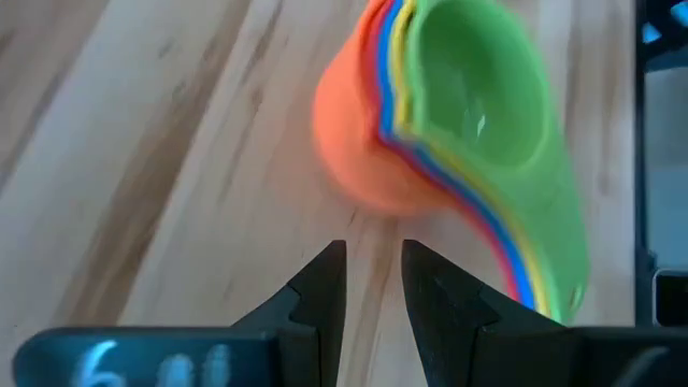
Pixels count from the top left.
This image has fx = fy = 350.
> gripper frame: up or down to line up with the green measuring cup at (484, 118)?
up
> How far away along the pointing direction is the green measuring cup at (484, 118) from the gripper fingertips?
roughly 4.1 centimetres
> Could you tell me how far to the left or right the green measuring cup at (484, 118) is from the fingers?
right 4.3 centimetres
